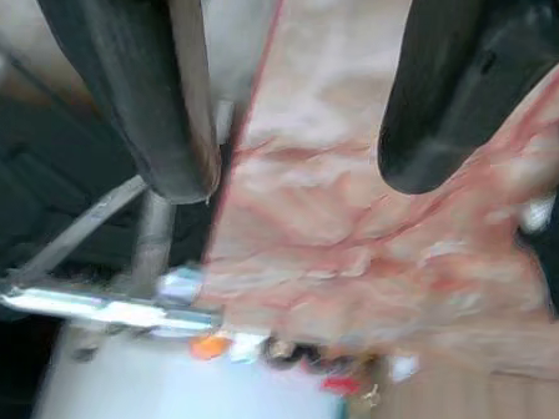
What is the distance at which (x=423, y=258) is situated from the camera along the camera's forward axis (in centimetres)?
46.2

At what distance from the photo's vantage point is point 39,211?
0.89m

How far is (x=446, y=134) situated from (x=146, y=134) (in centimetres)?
4.4

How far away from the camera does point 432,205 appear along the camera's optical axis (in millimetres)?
394

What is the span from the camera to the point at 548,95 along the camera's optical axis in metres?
0.28

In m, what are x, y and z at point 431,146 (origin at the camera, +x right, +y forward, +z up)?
(0.025, 0.080, 0.010)

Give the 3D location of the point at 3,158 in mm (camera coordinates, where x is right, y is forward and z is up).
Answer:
(-512, 923, 94)

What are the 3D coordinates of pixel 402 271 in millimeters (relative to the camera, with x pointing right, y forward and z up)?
(121, 483, -61)

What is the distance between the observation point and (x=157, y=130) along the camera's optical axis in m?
0.07

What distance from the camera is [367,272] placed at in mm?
491

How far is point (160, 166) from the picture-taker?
0.08 metres

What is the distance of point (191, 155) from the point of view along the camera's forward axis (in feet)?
0.27

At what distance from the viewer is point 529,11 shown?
0.216 ft
